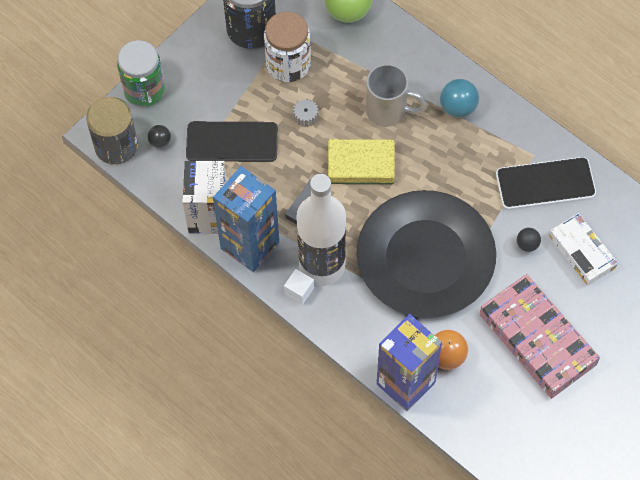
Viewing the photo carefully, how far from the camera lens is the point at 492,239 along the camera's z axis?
2.715m

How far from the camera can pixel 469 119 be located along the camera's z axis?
282.8cm

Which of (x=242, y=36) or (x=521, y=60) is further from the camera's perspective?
(x=521, y=60)

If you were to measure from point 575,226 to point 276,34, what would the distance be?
1.933ft

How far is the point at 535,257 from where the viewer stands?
2.720m

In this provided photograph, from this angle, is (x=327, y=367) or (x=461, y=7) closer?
(x=327, y=367)

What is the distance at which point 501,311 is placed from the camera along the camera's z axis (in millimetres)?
2641

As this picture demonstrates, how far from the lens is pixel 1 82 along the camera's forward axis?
11.751 feet

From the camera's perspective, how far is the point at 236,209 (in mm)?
2542

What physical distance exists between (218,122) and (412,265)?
41.9 cm

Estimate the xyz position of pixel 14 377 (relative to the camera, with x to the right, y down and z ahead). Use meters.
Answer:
(-0.609, 0.274, 3.301)

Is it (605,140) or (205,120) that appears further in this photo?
(605,140)

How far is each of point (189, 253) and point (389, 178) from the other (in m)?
0.771

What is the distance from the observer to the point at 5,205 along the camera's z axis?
345.9cm

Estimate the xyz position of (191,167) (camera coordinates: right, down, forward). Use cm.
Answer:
(-20.6, -11.6, 265.9)

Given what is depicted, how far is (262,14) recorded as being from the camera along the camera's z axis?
279.4 centimetres

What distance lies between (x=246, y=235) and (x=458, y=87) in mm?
467
